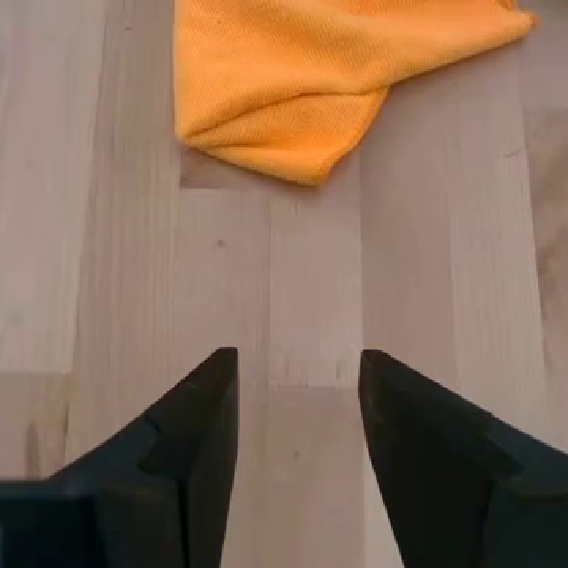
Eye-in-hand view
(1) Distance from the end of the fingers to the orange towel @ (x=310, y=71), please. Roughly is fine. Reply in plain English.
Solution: That's about 0.21 m.
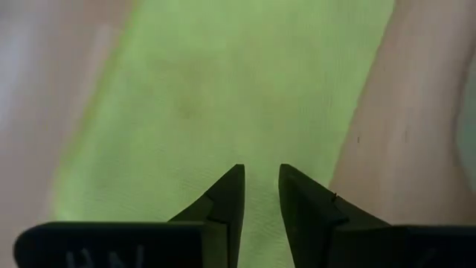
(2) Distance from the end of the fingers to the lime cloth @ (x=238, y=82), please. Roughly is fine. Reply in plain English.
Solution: That's about 0.06 m.
